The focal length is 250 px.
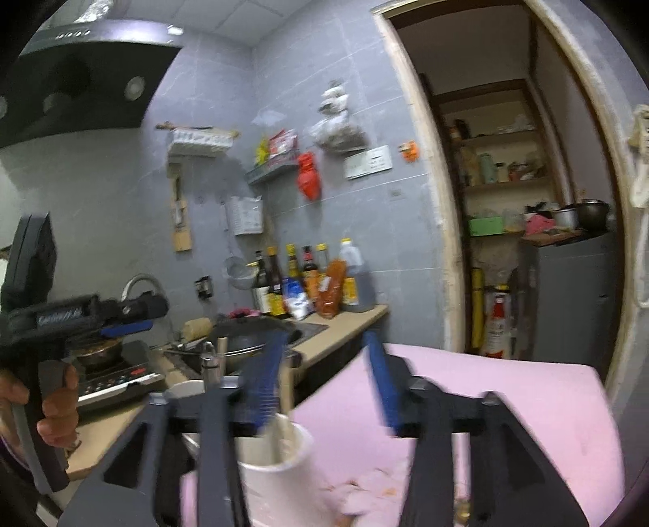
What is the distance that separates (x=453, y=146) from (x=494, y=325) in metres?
1.39

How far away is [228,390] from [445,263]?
771 millimetres

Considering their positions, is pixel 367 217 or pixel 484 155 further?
pixel 484 155

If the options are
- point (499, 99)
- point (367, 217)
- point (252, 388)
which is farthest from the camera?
point (499, 99)

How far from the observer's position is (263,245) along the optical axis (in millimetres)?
1104

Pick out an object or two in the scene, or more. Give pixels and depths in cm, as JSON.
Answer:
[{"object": "holder", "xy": [280, 466], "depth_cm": 11.7}]

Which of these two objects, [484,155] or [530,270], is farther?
[484,155]

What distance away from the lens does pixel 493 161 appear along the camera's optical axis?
1.48 m

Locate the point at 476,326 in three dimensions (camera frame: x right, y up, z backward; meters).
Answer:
(1.100, -0.395, -1.498)

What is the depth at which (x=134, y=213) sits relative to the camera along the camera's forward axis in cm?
67.5

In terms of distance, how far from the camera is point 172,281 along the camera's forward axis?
2.570 feet

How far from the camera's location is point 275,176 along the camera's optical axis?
1039 mm

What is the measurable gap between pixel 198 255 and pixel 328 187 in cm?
56.4

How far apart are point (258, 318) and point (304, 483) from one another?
24.30 inches

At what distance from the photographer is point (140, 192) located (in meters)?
0.69

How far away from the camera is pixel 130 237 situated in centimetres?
66.2

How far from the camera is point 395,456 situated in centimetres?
22.0

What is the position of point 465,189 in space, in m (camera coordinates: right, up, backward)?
(1.131, 0.637, -1.654)
